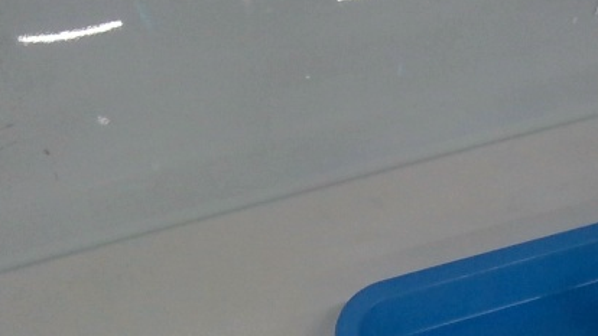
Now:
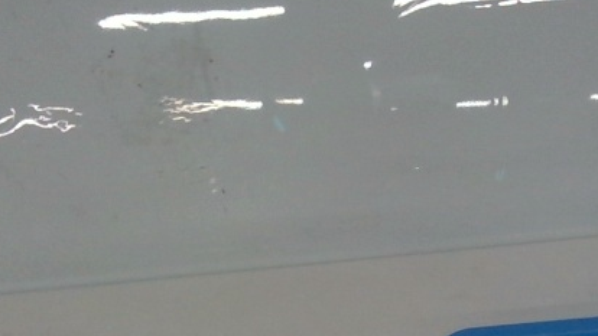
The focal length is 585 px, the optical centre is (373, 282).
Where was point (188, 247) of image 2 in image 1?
[22, 228]
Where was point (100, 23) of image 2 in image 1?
out of view
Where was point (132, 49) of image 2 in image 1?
out of view
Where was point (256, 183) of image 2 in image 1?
[89, 136]
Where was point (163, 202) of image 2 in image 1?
out of view
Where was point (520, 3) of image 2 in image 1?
out of view
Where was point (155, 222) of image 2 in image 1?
out of view
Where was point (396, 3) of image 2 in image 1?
out of view
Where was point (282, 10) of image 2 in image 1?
out of view
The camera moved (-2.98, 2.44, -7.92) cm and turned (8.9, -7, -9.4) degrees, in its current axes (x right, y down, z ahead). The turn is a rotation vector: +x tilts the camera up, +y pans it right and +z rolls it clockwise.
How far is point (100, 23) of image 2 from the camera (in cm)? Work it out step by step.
Same point in image 1: out of view, so can't triangulate
Depth by eye ≈ 45.6 cm
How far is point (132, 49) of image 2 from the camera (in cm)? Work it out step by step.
Same point in image 1: out of view, so can't triangulate
Depth by eye ≈ 46.6 cm
